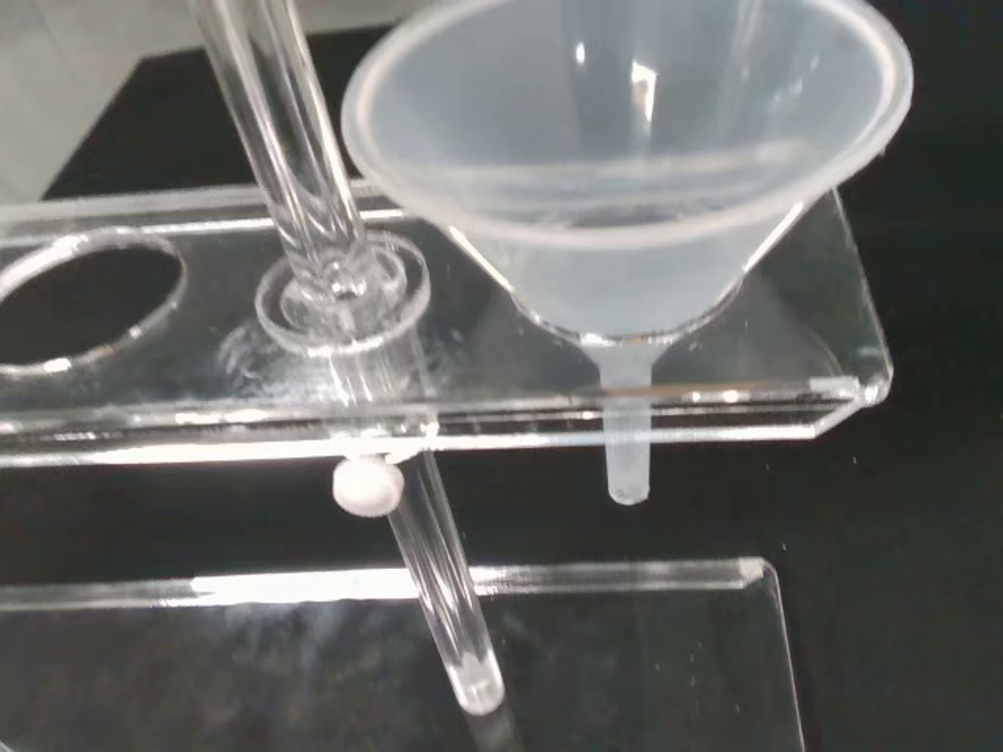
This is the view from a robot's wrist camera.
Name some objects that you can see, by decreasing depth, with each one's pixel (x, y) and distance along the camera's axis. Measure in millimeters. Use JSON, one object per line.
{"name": "clear glass tube", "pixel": [427, 536], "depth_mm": 243}
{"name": "translucent plastic funnel", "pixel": [621, 168], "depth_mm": 192}
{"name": "clear acrylic rack", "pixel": [796, 350], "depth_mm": 160}
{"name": "clear glass tube", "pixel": [257, 49], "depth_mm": 154}

